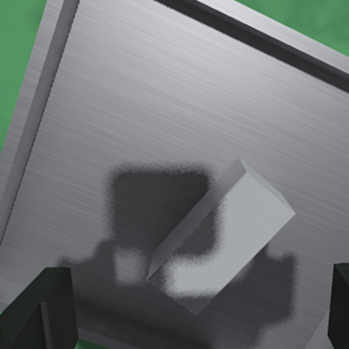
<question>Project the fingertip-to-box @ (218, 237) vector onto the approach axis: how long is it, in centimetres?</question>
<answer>About 6.0 centimetres, forward only.</answer>
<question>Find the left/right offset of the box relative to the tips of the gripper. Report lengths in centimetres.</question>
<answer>Best guess: 0.7 centimetres right.</answer>
